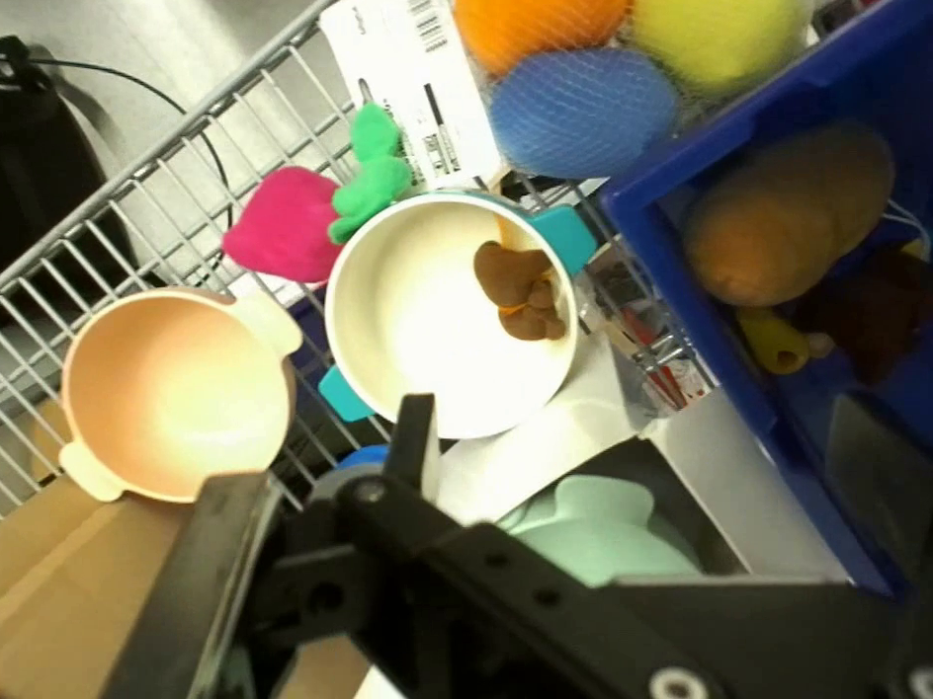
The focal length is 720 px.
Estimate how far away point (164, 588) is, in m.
0.092
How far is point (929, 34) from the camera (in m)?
0.239
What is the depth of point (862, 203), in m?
0.292
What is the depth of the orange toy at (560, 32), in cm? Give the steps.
Physical span ≈ 7.0 cm
Edges: (461, 32), (615, 32)
Apparent span = 615 - 461 = 154 px
Distance = focal length · physical span / apparent span = 720 · 7.0 / 154 = 32.7 cm
